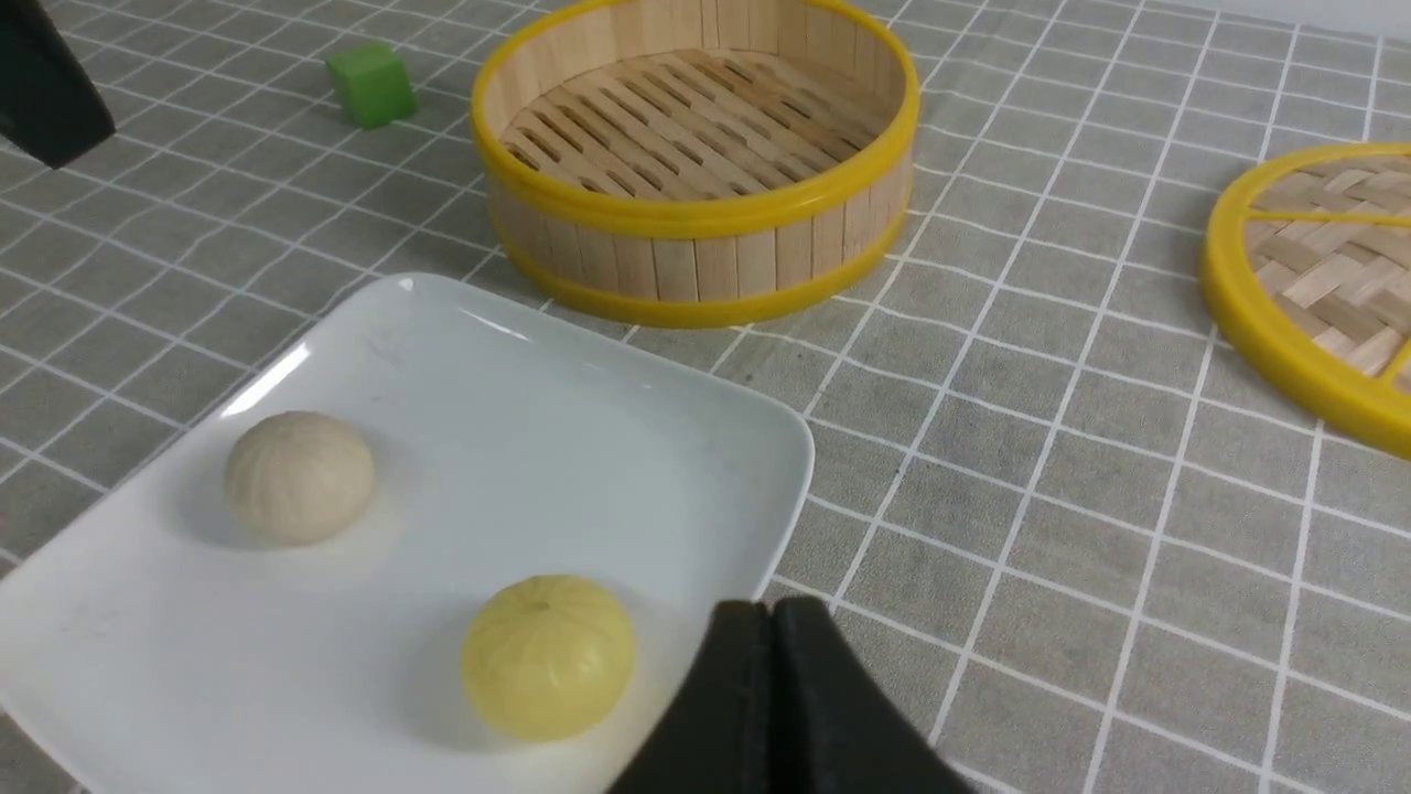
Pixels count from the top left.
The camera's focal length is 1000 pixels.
Q1. How much is the width of the yellow bun in mm? Reply in plain English.
A1. About 54 mm, judging by the image.

Q2. Depth reading at the yellow bun in mm? Reply in plain English.
A2. Roughly 304 mm.

